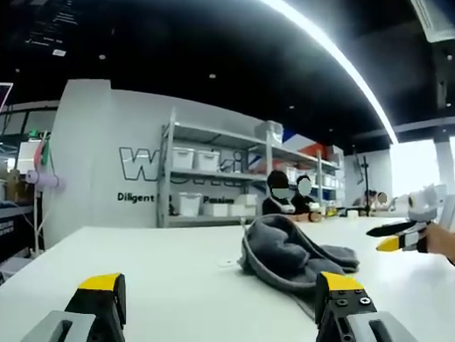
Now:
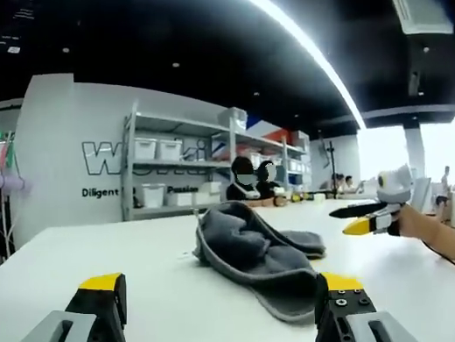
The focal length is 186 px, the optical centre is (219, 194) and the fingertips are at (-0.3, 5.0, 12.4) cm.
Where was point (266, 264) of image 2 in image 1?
[306, 274]
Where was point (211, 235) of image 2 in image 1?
[256, 245]
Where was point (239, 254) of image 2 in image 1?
[284, 265]
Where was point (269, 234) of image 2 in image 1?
[309, 247]
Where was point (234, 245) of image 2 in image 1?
[281, 256]
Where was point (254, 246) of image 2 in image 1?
[297, 258]
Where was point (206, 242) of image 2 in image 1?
[252, 252]
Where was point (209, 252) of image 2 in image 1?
[255, 261]
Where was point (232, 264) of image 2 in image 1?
[277, 273]
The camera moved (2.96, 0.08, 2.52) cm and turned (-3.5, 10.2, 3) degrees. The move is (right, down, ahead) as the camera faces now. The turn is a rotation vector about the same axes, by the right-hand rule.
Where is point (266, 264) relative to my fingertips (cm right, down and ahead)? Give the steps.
Match in image 1: (306, 274)
Lens distortion: too large to triangulate
Depth by eye ~ 28.8 cm
Right of the camera ~ 7.9 cm
Down from the camera ~ 11.7 cm
Offset = (right, down, depth) - fingertips = (7.9, 11.7, 28.8) - (-0.3, 5.0, 12.4) = (8.2, 6.7, 16.4) cm
Between the fingers? no
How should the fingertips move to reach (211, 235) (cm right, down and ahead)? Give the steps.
Match in image 1: (256, 245)
Lens distortion: too large to triangulate
Depth by eye ~ 33.2 cm
Right of the camera ~ -1.5 cm
Down from the camera ~ 7.5 cm
Offset = (right, down, depth) - fingertips = (-1.5, 7.5, 33.2) - (-0.3, 5.0, 12.4) = (-1.2, 2.5, 20.8) cm
Between the fingers? no
